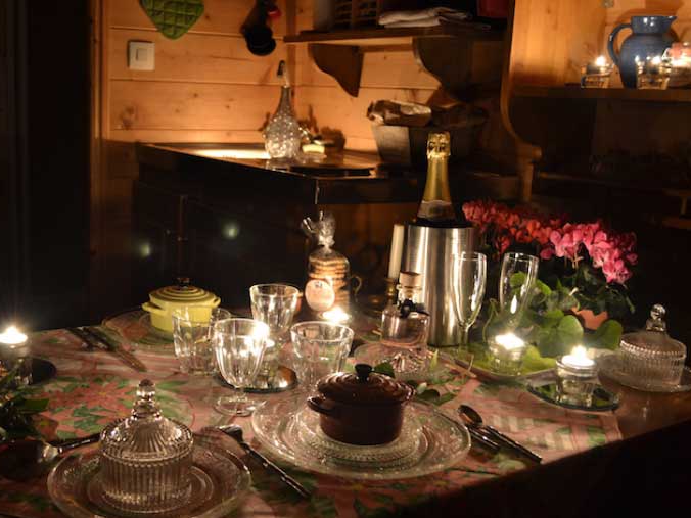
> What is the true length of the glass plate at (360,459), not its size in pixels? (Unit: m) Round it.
That's around 0.3 m.
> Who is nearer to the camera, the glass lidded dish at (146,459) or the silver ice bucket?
It's the glass lidded dish.
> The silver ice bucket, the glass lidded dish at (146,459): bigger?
The silver ice bucket is the bigger object.
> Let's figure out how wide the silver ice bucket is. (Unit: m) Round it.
I'd estimate 0.1 m.
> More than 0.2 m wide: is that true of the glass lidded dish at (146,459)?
No
